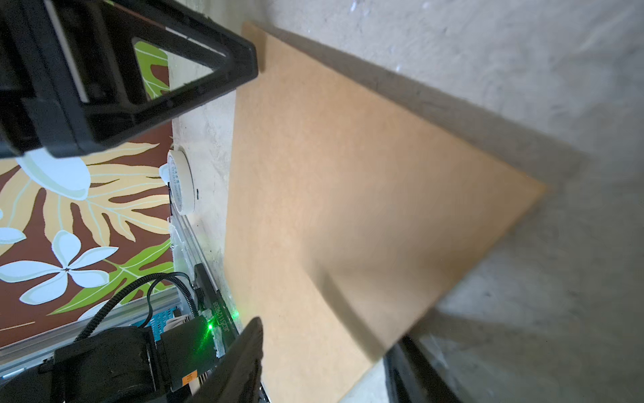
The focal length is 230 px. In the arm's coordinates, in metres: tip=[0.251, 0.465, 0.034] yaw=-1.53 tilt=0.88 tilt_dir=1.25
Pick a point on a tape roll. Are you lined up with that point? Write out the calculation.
Tape roll: at (182, 186)
Where the gripper would land if lowered vertically: (351, 310)
Gap right in the image ≈ -0.309 m
Gap up in the image ≈ 0.024 m
Image right, in the arm's axes = (cos(yaw), sin(yaw)) = (cos(-1.53), sin(-1.53)) = (0.041, -0.999)
Image up, in the arm's axes = (-sin(yaw), cos(yaw)) = (0.999, 0.041)
Move = gap right * image right + gap up * image up = -0.309 * (0.041, -0.999) + 0.024 * (0.999, 0.041) = (0.011, 0.310) m
Goal = tip + move = (0.251, 0.465) + (0.011, 0.310) = (0.262, 0.775) m
Distance to move = sqrt(0.011^2 + 0.310^2) = 0.310 m
Lined up (within 0.02 m)? 0.310 >= 0.02, so no
